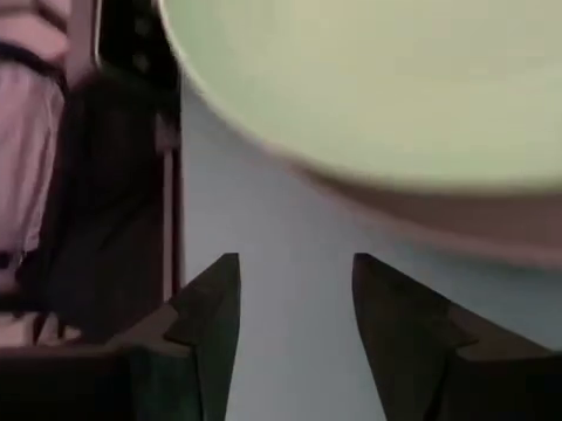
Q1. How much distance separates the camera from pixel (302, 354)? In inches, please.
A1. The camera is 5.6 in from pixel (302, 354).

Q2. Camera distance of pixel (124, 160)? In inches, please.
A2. Roughly 8.7 in.

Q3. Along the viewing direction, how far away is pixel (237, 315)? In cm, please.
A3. The depth is 9.1 cm.

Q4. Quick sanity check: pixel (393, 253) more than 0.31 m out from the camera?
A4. no

